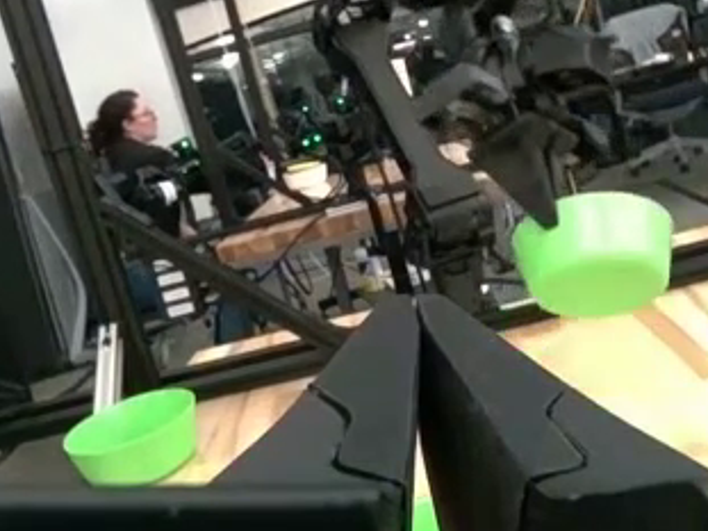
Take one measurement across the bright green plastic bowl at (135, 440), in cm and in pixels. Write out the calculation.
Actual size ≈ 10.2 cm
Edges: (74, 463), (195, 422)
Size in the image = sqrt((195 - 74)^2 + (463 - 422)^2) = 128 px
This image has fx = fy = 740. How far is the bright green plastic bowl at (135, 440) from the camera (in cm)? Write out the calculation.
Depth = focal length * actual size / size in the image = 740 * 10.2 / 128 = 59.0 cm
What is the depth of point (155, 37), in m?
3.486
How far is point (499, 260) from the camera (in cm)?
81.6
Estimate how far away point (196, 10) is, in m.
3.522
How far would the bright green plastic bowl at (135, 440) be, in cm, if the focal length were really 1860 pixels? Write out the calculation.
Depth = focal length * actual size / size in the image = 1860 * 10.2 / 128 = 148.2 cm
